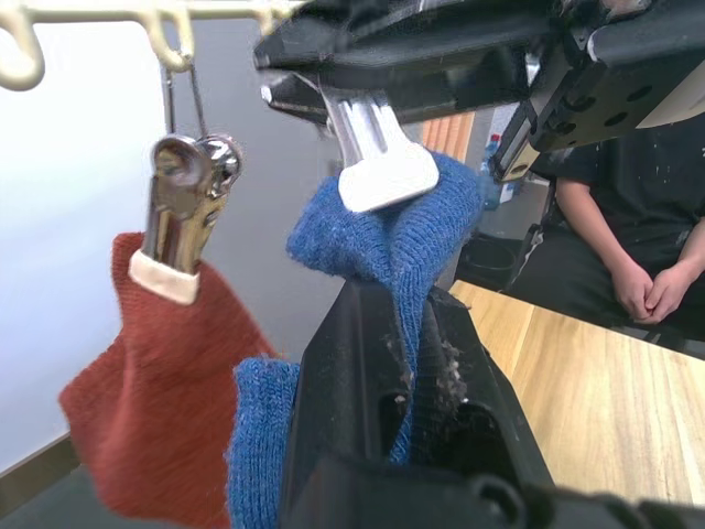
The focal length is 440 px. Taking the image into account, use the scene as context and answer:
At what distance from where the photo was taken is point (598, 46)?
0.092 metres

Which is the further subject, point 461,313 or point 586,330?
point 586,330

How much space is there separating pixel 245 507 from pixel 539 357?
1.383ft

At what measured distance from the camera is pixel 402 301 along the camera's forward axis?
0.074 meters

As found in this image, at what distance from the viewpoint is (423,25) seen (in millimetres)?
93

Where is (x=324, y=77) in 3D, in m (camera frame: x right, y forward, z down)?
(-0.007, 0.097, -0.042)

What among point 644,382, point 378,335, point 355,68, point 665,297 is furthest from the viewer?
point 665,297

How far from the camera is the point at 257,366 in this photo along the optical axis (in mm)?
81

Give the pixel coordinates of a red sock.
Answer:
(154,386)

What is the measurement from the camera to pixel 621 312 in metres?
0.917

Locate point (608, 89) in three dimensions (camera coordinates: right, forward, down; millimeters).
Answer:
(59, 101, -41)

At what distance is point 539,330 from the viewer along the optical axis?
1.555ft

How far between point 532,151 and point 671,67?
0.148 feet

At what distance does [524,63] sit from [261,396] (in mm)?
103

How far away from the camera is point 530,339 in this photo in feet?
1.516

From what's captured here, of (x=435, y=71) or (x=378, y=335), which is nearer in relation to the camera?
(x=378, y=335)

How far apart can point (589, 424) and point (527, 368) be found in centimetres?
7.6

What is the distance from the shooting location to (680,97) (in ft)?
0.368
